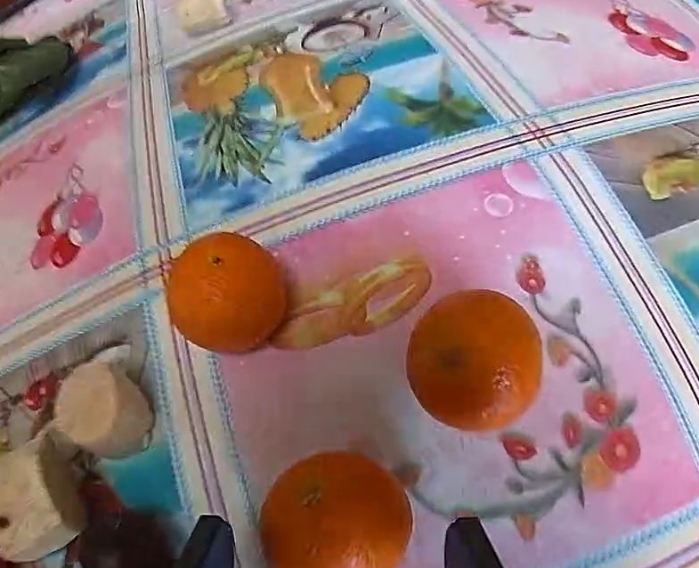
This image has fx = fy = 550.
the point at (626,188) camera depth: 178 millimetres.
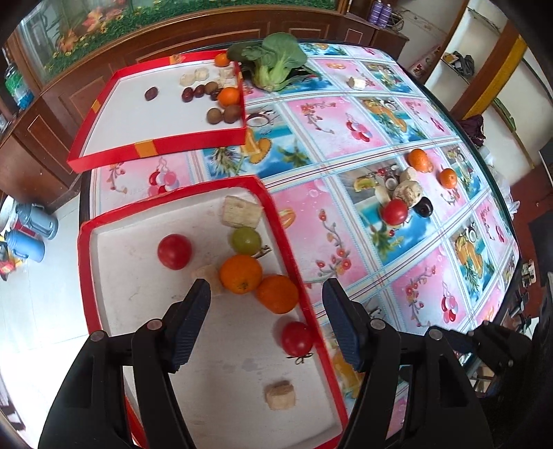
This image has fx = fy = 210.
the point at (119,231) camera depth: 195 millimetres.
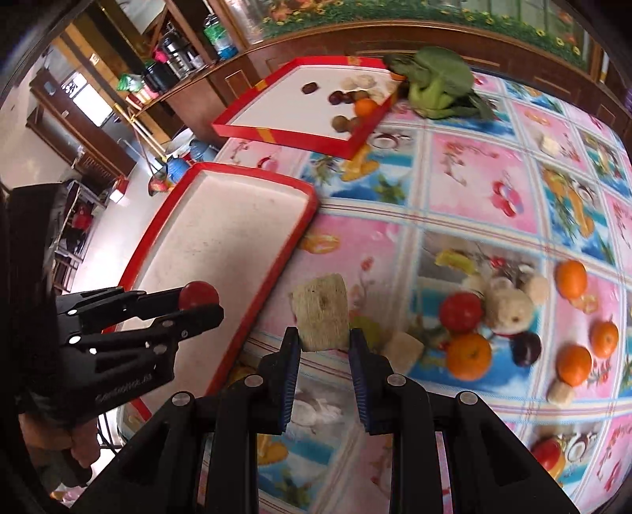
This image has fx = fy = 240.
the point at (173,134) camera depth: 1503 millimetres.
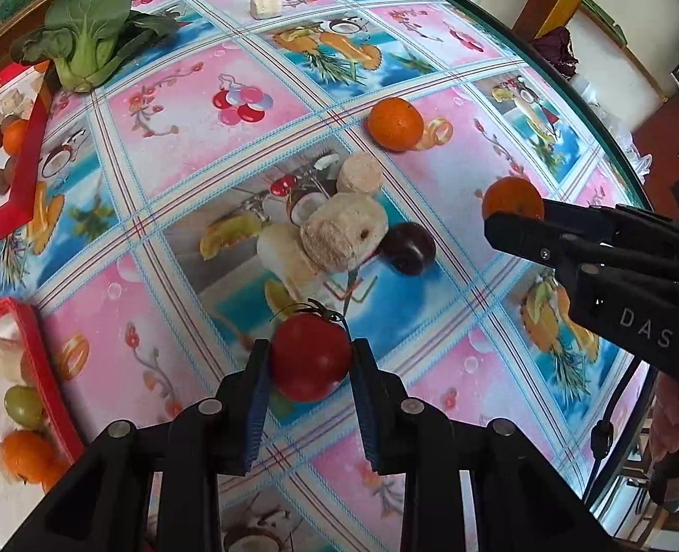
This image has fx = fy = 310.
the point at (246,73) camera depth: 196 millimetres.
